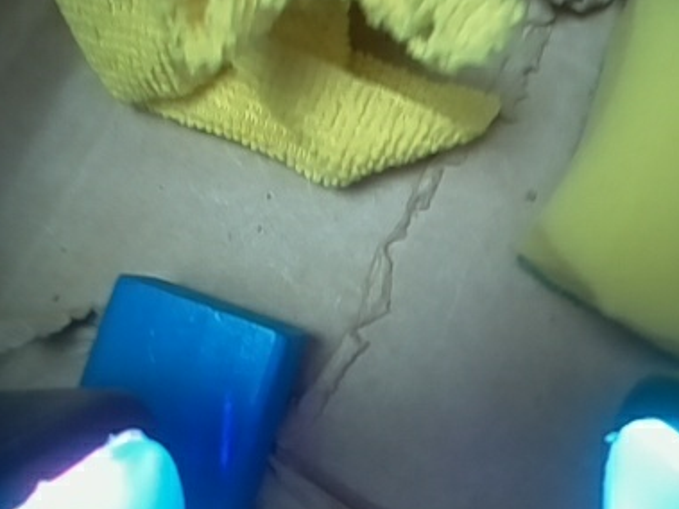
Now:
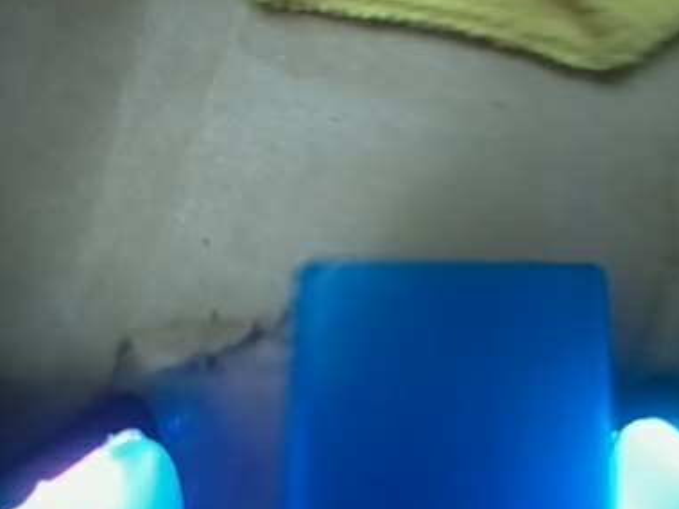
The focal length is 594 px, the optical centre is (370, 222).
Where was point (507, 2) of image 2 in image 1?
[270, 132]
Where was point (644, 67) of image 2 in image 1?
[369, 187]
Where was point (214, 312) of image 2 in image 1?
[56, 296]
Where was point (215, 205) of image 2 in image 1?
[73, 227]
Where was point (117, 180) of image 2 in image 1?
[15, 199]
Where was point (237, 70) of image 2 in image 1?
[107, 142]
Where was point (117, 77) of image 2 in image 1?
[29, 135]
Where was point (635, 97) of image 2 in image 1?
[361, 206]
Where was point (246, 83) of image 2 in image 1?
[111, 152]
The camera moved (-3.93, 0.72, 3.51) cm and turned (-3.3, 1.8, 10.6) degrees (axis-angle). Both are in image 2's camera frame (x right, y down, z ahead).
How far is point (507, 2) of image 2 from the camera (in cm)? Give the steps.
Match in image 1: (270, 132)
Lens distortion: small
With the camera's turn undone = (270, 132) rotated by (3.3, -1.8, -10.6) degrees = (231, 118)
Shift in x = 231 - 507 = -276 px
Pixels from centre = 231 - 370 = -139 px
Depth = (focal length * move right - pixels from centre * move ahead) / shift = (594 * (-3.93) - (-139) * 3.51) / (-276) = (-2334.42 - (-487.89)) / (-276) = -1846.53 / (-276) = 6.7 cm
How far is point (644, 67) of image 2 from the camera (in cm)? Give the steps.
Match in image 1: (369, 187)
Lens distortion: small
With the camera's turn undone = (369, 187) rotated by (3.3, -1.8, -10.6) degrees = (341, 155)
Shift in x = 341 - 644 = -303 px
Pixels from centre = 341 - 370 = -29 px
Depth = (focal length * move right - pixels from centre * move ahead) / shift = (594 * (-3.93) - (-29) * 3.51) / (-303) = (-2334.42 - (-101.79)) / (-303) = -2232.63 / (-303) = 7.4 cm
